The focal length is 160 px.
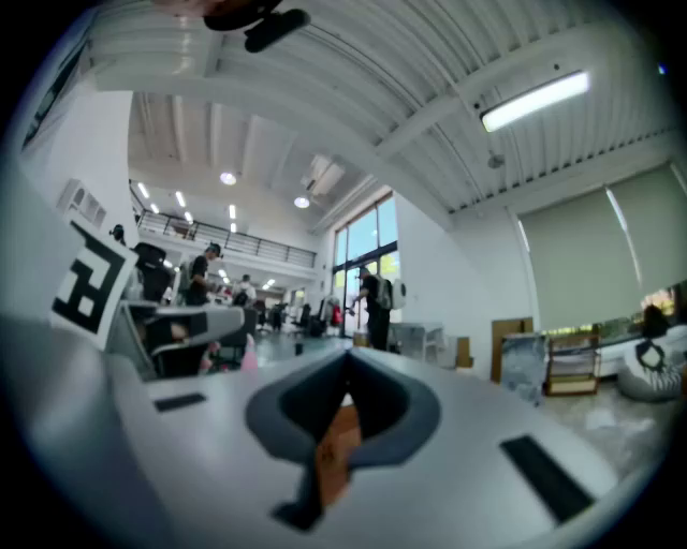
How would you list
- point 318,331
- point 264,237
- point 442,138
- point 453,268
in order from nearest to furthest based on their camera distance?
point 442,138 → point 453,268 → point 318,331 → point 264,237

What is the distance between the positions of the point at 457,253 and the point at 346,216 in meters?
4.121

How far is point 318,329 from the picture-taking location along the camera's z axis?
5121 mm

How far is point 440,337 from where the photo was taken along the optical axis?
205.3 centimetres

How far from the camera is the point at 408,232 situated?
10.733 ft

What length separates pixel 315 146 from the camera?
4.253 meters

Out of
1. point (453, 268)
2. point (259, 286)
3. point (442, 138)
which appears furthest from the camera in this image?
point (259, 286)

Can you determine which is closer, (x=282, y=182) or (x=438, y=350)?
(x=438, y=350)

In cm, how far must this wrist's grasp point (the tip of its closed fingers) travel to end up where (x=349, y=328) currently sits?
505.2

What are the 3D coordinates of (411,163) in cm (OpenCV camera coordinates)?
(73.2, -124.2, 162.5)

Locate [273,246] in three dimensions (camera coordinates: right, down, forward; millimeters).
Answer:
(-3098, -923, 6124)

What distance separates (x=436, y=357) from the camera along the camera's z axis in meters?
2.046

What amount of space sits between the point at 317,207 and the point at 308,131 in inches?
230.50

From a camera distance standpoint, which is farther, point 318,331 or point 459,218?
point 318,331

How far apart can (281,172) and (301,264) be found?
3.784m

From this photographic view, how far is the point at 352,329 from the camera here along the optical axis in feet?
15.397

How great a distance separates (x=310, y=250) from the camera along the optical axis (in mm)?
7071

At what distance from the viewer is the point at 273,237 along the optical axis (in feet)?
20.077

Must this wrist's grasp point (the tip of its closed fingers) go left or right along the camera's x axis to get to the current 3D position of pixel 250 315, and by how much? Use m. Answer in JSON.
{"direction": "left", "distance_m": 0.956}

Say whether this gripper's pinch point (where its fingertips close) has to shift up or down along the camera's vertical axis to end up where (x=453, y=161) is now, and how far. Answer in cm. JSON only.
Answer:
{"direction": "up", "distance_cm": 131.8}

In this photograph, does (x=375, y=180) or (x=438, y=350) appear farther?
(x=375, y=180)

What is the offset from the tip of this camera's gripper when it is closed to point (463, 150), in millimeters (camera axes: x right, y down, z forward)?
(1267, -1365, 1207)

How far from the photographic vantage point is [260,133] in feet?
12.338

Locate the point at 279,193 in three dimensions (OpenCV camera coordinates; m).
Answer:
(-3.035, -3.277, 6.287)

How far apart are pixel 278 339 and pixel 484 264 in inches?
192.30

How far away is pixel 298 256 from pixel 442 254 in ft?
18.508

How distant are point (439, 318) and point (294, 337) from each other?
4114 millimetres
